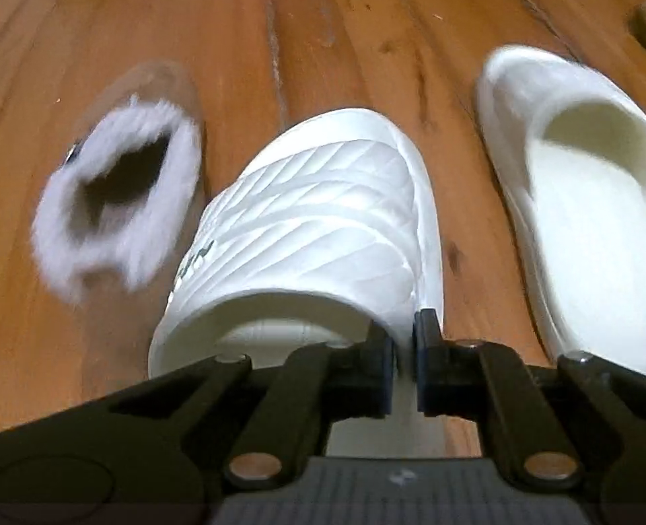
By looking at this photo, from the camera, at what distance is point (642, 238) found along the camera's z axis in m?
0.24

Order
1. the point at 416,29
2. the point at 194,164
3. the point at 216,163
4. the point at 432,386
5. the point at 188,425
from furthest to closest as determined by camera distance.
1. the point at 416,29
2. the point at 216,163
3. the point at 194,164
4. the point at 432,386
5. the point at 188,425

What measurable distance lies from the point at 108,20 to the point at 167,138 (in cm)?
31.6

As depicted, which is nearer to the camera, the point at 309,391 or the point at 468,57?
the point at 309,391

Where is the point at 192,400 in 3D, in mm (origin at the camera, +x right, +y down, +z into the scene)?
(-23, 24, 81)

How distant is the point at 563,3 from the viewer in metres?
0.44

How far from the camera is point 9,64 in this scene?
411mm

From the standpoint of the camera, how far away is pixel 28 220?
302 millimetres

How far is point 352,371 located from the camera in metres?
0.10

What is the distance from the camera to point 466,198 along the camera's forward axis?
29.7cm

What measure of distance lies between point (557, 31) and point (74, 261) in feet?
1.48

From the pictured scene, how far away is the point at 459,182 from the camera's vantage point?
305mm

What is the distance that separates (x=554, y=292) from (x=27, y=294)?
0.986 ft

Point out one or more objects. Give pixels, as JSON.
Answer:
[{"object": "white quilted rubber slide", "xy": [321, 219]}]

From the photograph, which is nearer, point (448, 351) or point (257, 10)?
point (448, 351)

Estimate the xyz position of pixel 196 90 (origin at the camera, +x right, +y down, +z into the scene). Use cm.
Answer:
(-9.9, -12.6, 35.5)

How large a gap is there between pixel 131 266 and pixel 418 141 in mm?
216

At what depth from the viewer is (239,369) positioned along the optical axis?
0.09 meters
